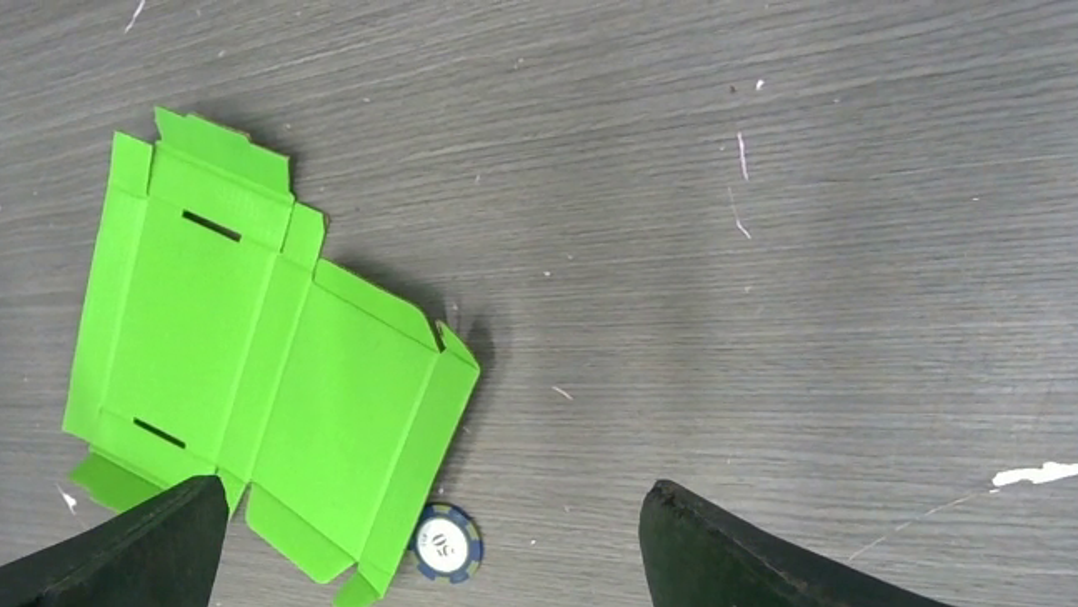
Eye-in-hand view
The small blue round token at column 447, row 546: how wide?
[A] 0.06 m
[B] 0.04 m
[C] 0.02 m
B

